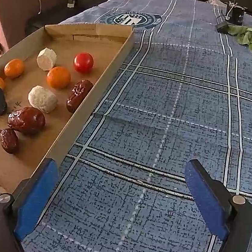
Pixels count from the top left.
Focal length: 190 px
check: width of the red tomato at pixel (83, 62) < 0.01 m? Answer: No
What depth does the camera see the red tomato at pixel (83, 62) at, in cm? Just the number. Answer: 25.1
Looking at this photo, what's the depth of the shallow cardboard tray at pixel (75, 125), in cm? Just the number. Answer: 17.2
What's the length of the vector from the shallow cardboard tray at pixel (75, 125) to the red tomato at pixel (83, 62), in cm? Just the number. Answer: 11.3
